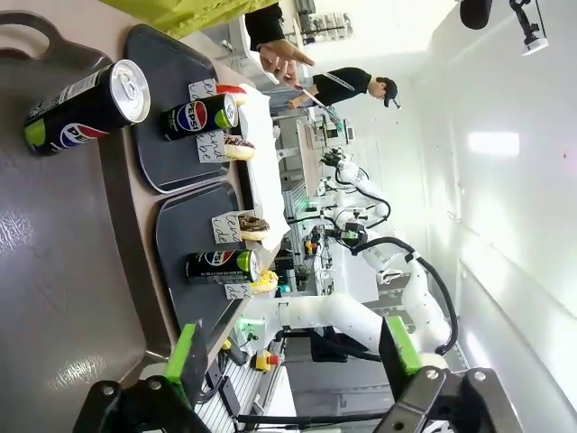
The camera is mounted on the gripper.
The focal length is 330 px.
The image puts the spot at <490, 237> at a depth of 2.84 meters.
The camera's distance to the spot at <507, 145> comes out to 2.29 meters.
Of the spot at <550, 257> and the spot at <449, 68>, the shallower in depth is the spot at <550, 257>.
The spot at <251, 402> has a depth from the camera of 1.06 meters.
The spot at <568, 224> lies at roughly 1.58 meters from the camera.
